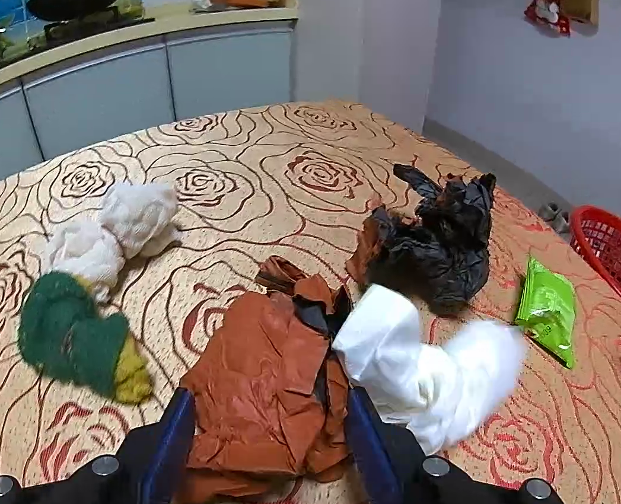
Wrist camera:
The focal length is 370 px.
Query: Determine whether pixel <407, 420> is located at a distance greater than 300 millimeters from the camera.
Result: no
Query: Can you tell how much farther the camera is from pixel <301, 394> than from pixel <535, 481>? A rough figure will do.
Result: 40 millimeters
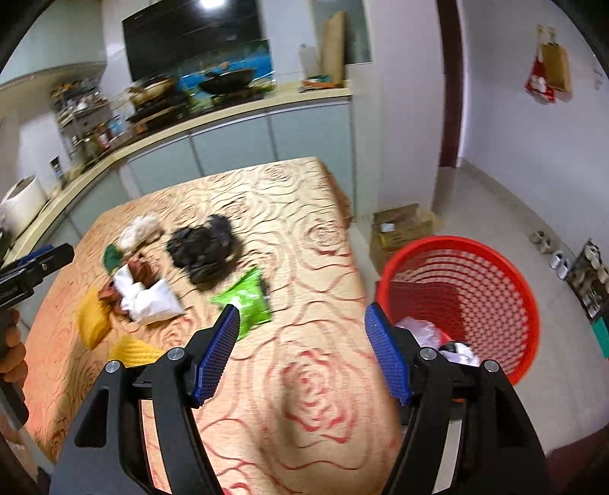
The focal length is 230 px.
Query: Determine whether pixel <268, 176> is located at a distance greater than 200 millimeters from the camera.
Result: yes
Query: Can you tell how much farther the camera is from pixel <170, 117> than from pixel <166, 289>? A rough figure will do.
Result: 702 millimeters
